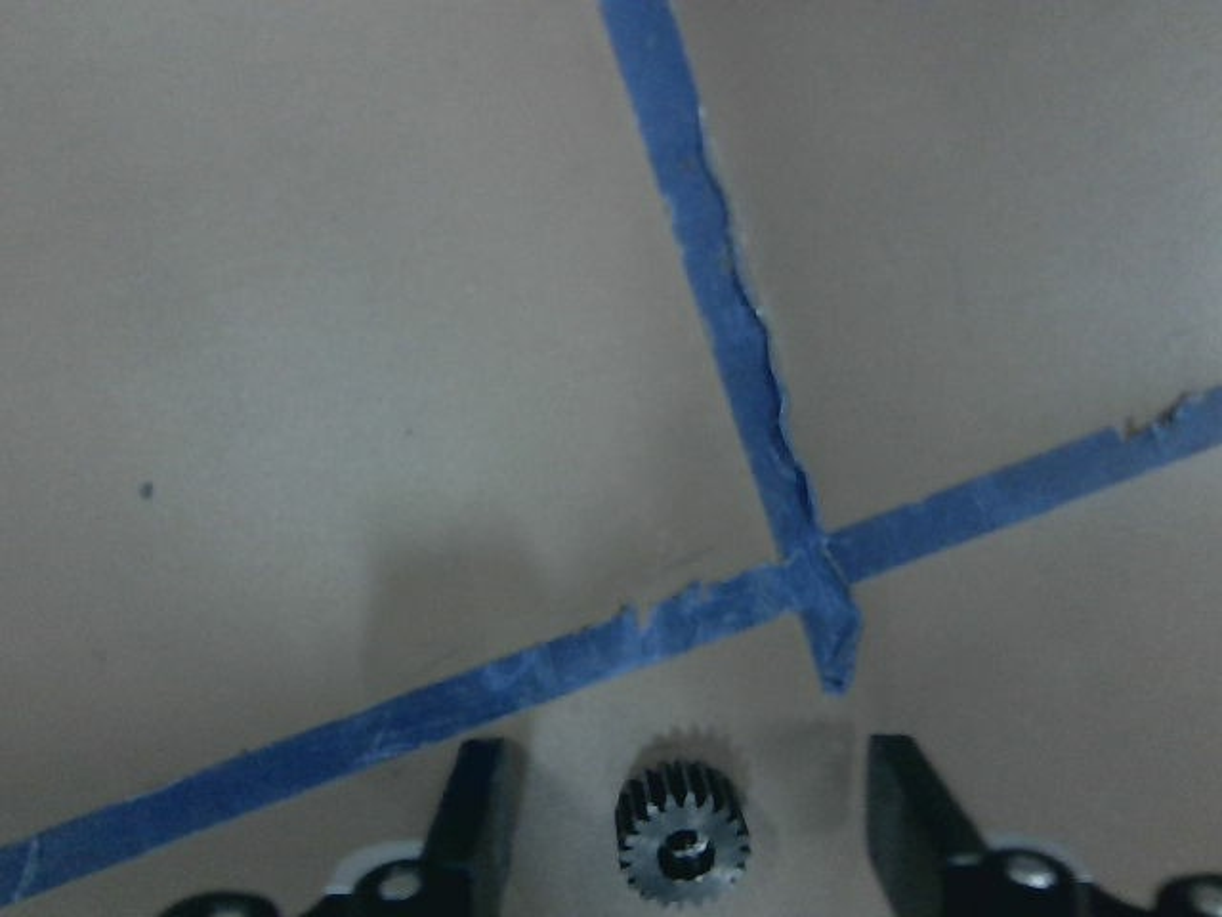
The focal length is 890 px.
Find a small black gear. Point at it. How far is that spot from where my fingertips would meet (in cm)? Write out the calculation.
Where the fingertips would meet: pixel (684, 779), depth ≈ 16.0 cm
Small black gear: pixel (680, 830), depth ≈ 14.7 cm
Forward = object depth - fingertip depth = 14.7 - 16.0 = -1.3 cm
Right of the fingertips ≈ -0.2 cm
Down from the fingertips ≈ 0.3 cm
Total distance = sqrt(forward^2 + right^2 + down^2) = sqrt((-1.3)^2 + (-0.2)^2 + 0.3^2) = 1.3 cm
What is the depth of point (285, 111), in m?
0.127
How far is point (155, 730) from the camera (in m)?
0.145
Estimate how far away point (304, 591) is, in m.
0.142
